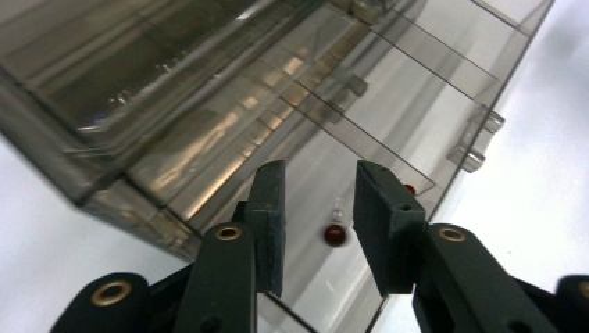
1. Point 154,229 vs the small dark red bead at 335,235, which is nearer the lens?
point 154,229
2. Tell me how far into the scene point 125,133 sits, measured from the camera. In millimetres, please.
59
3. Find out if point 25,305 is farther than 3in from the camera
yep
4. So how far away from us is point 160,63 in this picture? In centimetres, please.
19.0
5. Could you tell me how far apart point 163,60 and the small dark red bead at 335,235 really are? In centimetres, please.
15.2
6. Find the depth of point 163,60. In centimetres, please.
19.1
